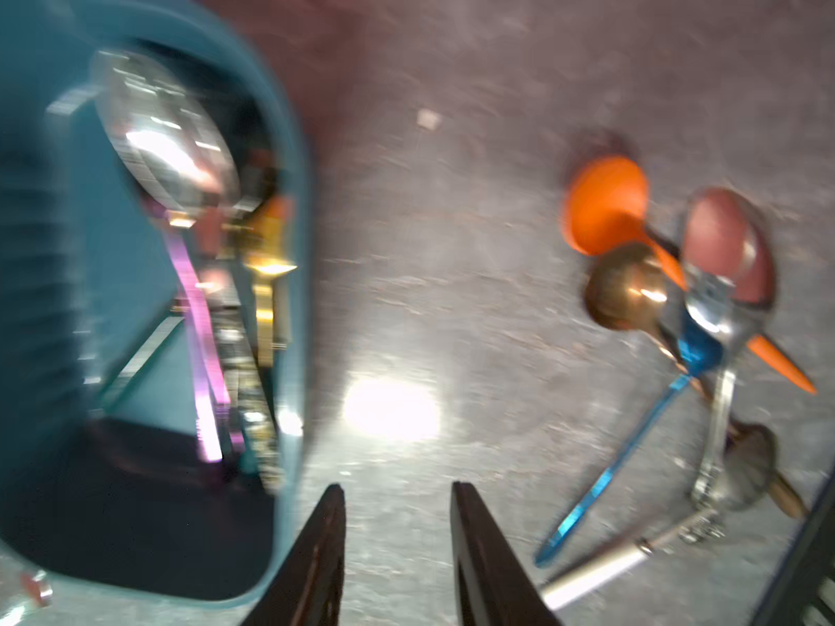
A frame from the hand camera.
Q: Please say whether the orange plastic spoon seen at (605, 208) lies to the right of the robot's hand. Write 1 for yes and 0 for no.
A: 1
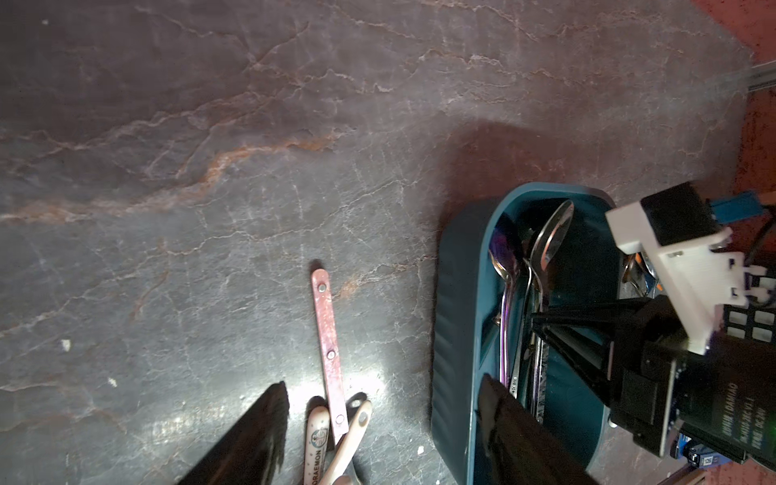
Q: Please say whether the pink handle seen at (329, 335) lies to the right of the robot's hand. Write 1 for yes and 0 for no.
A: 0
